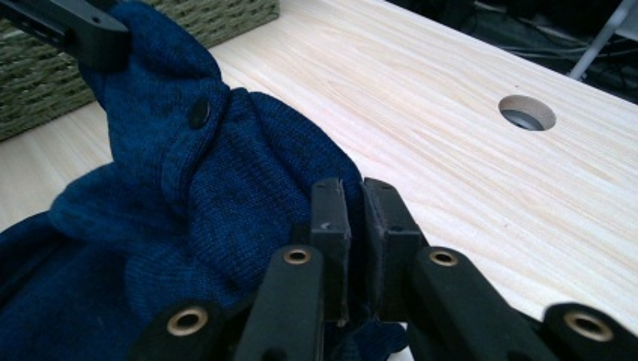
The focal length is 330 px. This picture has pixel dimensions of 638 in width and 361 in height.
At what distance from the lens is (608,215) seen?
0.764 ft

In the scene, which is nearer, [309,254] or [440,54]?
[309,254]

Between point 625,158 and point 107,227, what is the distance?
1.189 feet

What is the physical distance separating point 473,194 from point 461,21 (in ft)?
5.937

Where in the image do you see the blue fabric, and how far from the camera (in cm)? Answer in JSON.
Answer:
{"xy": [218, 173], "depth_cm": 10.0}

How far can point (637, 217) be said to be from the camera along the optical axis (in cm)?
23.2

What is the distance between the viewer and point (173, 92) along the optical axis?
0.114 metres

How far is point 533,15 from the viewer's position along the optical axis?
5.929ft

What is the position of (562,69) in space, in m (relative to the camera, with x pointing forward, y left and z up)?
(1.507, -1.137, 0.520)

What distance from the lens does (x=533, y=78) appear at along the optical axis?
33.2cm

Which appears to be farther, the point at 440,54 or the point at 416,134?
the point at 440,54

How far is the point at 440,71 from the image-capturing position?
337 mm

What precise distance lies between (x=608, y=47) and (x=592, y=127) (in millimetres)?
1754

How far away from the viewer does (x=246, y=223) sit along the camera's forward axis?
3.76 inches

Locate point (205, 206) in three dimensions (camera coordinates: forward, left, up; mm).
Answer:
(97, 33, -8)

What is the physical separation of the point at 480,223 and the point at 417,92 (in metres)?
0.145

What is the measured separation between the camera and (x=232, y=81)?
324mm

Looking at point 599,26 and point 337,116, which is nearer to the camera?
point 337,116
